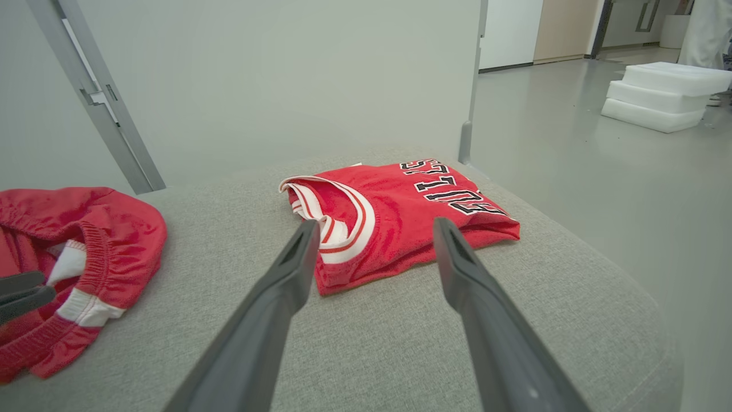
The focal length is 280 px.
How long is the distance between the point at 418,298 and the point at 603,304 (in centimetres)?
15.3

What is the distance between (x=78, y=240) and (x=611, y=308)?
449mm

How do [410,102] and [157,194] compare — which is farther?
[410,102]

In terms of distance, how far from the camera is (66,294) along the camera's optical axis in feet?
0.704

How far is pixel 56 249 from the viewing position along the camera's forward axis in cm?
22.4

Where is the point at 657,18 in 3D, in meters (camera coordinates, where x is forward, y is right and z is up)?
(3.590, 4.029, 2.582)

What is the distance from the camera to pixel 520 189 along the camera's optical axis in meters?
1.176

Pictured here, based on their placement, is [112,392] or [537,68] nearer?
[112,392]

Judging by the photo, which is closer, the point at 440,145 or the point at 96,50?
the point at 96,50

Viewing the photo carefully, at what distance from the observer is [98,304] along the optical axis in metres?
0.209

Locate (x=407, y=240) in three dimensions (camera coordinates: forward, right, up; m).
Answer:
(0.251, 0.038, -0.031)

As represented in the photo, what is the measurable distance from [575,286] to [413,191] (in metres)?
0.169

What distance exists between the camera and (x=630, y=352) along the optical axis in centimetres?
19.6

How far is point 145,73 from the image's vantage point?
60.6 cm

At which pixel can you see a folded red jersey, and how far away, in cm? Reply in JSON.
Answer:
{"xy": [400, 217], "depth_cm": 26.9}

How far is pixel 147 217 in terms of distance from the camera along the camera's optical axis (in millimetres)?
303

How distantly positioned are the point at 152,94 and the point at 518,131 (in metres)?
1.784

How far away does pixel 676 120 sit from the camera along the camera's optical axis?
1.340 metres
